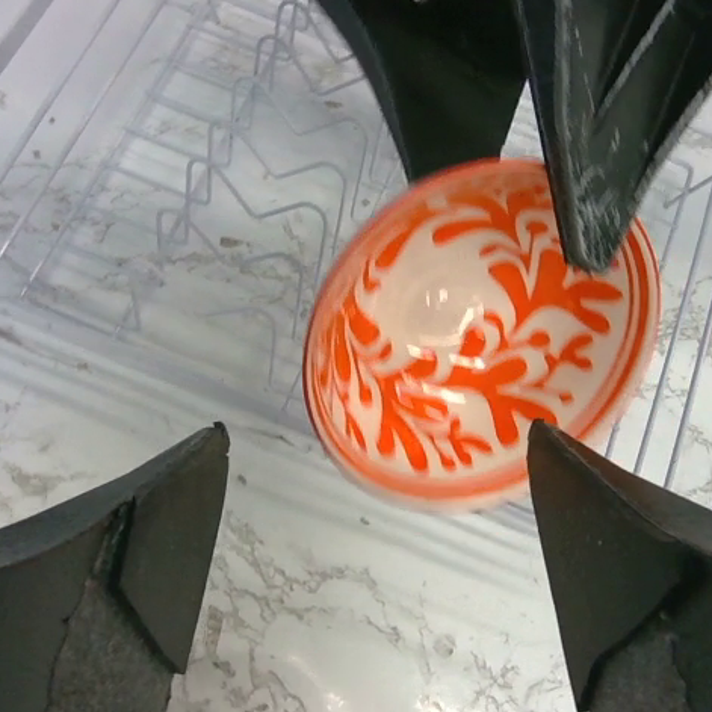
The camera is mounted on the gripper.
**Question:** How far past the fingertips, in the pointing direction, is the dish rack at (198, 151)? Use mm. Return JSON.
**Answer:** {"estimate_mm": 290}

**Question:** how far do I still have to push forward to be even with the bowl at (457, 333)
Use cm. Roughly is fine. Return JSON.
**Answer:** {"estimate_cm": 6}

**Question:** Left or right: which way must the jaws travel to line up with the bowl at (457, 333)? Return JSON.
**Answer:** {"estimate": "right"}

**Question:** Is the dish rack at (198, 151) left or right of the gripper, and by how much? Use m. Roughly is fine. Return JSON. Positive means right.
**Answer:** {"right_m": -0.12}

